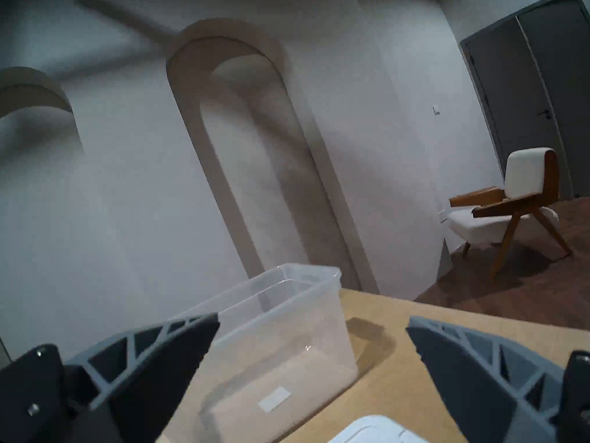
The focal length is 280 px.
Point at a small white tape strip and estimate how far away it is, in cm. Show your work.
Location: (281, 394)
Edges: (261, 408), (286, 389)
Size in pixels = √((286 − 261)² + (408 − 389)²) = 31 px
Physical size ≈ 3.6 cm
Depth = focal length × physical size ÷ size in pixels = 280 × 3.6 ÷ 31 = 32.5 cm
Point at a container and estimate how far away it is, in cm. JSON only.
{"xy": [278, 358], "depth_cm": 31.8}
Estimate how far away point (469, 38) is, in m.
3.113
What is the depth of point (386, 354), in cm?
42.0
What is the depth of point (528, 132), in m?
3.030
